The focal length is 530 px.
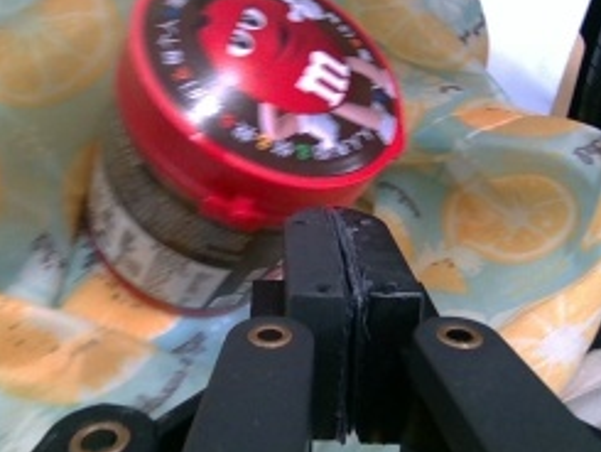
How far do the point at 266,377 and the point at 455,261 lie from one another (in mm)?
127

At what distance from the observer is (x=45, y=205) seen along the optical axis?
14.6 centimetres

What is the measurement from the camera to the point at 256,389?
0.204ft

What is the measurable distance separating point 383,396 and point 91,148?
12.0 cm

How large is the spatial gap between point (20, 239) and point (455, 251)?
0.133m

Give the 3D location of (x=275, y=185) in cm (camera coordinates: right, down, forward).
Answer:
(-0.5, -0.8, 10.2)

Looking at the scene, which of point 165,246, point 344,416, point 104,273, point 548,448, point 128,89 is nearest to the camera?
point 548,448

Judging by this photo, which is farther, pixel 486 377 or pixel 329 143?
pixel 329 143

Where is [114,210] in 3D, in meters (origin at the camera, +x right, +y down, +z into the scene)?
(-0.046, -0.004, 0.130)

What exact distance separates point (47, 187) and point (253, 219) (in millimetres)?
75

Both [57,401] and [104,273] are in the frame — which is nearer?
[57,401]

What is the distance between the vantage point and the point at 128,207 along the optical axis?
0.124 metres

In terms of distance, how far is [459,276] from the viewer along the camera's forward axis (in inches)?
6.91

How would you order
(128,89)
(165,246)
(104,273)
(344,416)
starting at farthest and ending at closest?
(104,273) → (165,246) → (128,89) → (344,416)

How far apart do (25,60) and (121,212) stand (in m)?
0.068

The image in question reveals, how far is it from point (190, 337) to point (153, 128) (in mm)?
72

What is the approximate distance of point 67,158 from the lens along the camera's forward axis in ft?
0.507

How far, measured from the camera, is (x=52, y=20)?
16.4 cm

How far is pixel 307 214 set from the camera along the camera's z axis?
99 mm

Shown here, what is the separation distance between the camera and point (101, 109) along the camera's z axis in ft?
0.537

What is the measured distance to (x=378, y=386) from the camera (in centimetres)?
8.0

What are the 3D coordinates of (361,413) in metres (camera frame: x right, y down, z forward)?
(0.009, 0.029, 0.081)
